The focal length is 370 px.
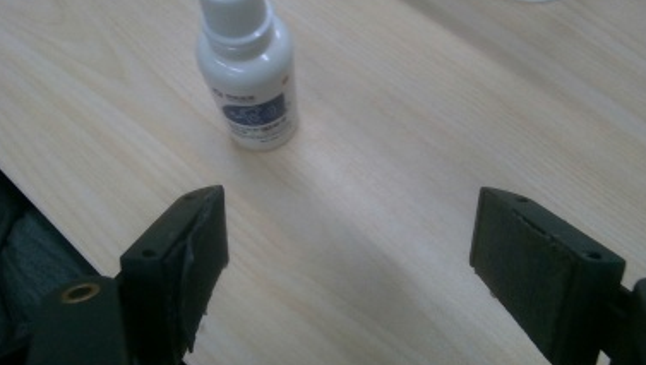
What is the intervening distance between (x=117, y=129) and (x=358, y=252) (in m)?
0.113

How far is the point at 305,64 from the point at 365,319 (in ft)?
0.357

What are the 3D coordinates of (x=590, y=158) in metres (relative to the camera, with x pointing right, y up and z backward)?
(0.109, 0.010, -0.153)

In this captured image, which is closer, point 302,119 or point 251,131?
point 251,131

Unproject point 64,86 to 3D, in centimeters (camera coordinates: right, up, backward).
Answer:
(-11.4, 4.2, -16.1)

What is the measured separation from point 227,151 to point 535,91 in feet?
0.440

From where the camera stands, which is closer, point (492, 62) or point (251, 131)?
point (251, 131)

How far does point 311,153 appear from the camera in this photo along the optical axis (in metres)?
0.153

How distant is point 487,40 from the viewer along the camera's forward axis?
0.170 metres

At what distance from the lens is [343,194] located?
0.148 meters

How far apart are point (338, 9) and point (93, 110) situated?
118 mm

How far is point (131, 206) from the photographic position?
0.145 meters

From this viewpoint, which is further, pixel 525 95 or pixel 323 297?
pixel 525 95

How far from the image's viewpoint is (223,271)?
0.452ft

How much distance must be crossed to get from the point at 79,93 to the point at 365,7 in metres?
0.135

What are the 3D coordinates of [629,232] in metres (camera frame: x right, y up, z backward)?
(0.117, -0.019, -0.144)

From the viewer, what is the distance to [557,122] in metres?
0.158

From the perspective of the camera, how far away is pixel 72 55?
0.166 m

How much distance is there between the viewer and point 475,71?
165 mm

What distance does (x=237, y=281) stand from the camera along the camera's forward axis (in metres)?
0.137

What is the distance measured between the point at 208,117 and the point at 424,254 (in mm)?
104
